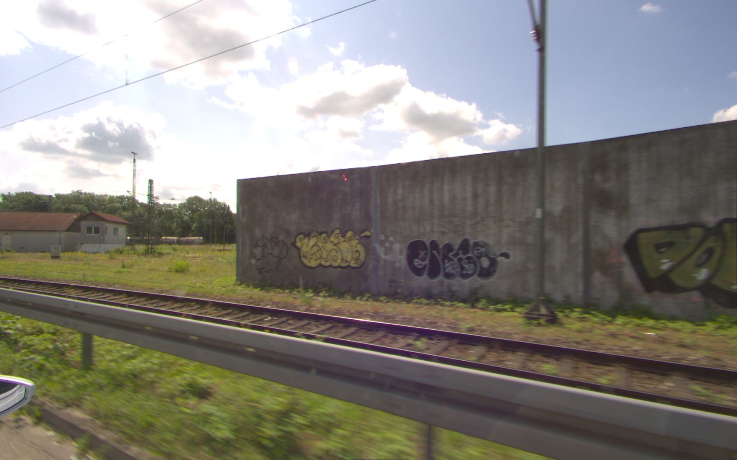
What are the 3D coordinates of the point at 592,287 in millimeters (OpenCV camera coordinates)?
(5396, 1169, 9084)

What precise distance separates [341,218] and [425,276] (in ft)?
11.5

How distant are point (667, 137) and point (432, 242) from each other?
596cm

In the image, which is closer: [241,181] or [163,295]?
[163,295]

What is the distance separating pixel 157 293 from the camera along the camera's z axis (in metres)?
12.1

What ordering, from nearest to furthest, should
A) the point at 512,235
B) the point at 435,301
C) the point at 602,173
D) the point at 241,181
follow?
the point at 602,173 → the point at 512,235 → the point at 435,301 → the point at 241,181

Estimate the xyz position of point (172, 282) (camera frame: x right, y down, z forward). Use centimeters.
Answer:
(-796, 178, 1528)

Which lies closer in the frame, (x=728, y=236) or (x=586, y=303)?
(x=728, y=236)

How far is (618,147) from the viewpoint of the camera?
882cm

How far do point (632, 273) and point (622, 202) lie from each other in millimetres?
1582

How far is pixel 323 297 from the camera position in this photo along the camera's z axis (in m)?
11.2

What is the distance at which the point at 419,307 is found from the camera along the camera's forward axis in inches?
394

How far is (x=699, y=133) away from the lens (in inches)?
313

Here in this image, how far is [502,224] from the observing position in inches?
402

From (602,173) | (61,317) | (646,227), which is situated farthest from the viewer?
(602,173)

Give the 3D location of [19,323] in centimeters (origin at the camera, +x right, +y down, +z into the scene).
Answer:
(-510, 122, 550)

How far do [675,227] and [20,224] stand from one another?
265 ft

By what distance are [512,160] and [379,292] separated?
550 centimetres

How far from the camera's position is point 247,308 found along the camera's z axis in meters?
9.41

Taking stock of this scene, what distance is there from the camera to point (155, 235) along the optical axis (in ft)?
150

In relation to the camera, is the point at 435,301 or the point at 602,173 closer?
the point at 602,173

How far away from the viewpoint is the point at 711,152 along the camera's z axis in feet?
25.6

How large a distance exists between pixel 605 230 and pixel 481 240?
292 centimetres
